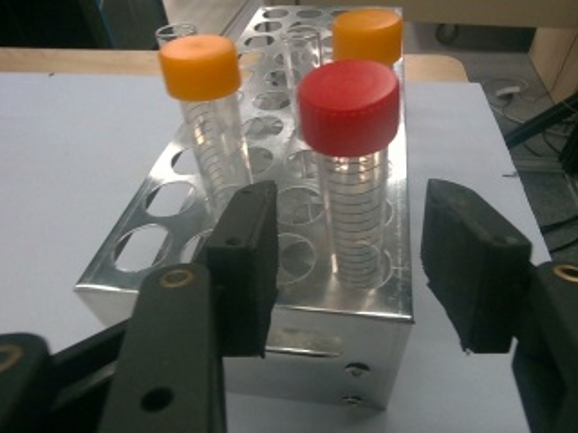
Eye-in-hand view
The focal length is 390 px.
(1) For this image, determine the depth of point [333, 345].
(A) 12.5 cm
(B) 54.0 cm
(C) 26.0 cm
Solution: (A)
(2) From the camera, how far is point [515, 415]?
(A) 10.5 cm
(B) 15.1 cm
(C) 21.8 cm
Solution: (B)
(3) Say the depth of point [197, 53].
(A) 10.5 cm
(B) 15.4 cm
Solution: (A)
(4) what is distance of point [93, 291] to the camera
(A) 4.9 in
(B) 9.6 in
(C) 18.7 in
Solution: (A)
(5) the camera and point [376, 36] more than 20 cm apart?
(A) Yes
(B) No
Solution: (B)
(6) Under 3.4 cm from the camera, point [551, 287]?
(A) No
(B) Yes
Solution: (A)
